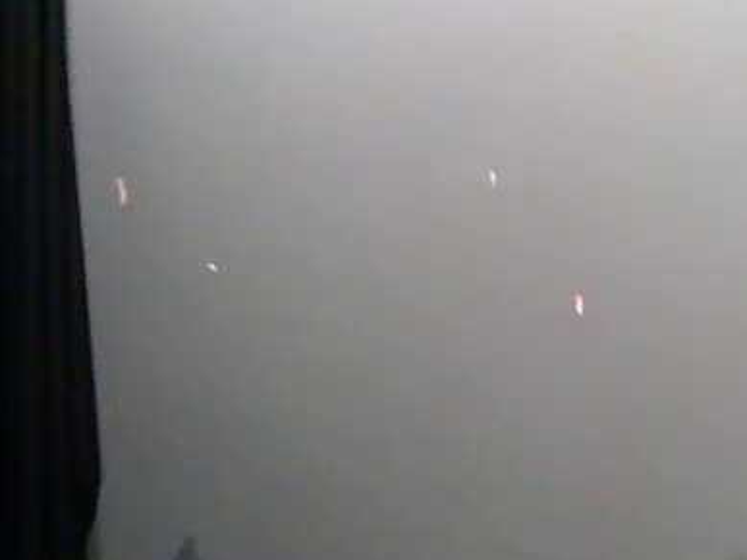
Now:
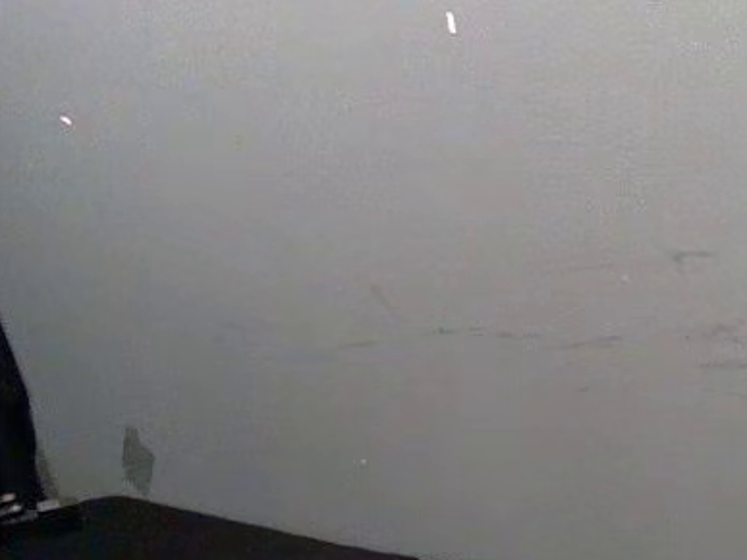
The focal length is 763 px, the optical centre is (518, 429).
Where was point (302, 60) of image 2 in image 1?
[439, 288]
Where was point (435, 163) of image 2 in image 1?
[539, 409]
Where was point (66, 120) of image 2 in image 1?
[212, 267]
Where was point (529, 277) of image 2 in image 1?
[604, 531]
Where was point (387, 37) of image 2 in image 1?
[520, 295]
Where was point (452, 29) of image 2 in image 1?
[580, 308]
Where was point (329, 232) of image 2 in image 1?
[426, 434]
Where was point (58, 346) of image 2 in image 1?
[143, 445]
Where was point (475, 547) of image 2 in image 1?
out of view
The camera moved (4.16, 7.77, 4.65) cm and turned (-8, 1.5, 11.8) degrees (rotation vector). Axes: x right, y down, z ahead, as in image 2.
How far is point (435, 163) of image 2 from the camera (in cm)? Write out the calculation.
Same point in image 1: (539, 409)
Lens distortion: small
Corrected for the turn = (539, 409) rotated by (8, -1.5, -11.8) degrees = (504, 300)
Parallax in y = 300 - 163 = 137 px
Pixels from centre = 300 - 429 = -129 px
Depth = (focal length × move down - pixels from centre × move ahead) / parallax = (763 × 7.77 - (-129) × 4.65) / 137 = (5928.51 - (-599.85)) / 137 = 6528.36 / 137 = 47.7 cm
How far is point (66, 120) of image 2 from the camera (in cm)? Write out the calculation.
Same point in image 1: (212, 267)
Lens distortion: small
Corrected for the turn = (212, 267) rotated by (8, -1.5, -11.8) degrees = (138, 222)
Parallax in y = 222 - 120 = 102 px
Pixels from centre = 222 - 429 = -207 px
Depth = (focal length × move down - pixels from centre × move ahead) / parallax = (763 × 7.77 - (-207) × 4.65) / 102 = (5928.51 - (-962.55)) / 102 = 6891.06 / 102 = 67.6 cm
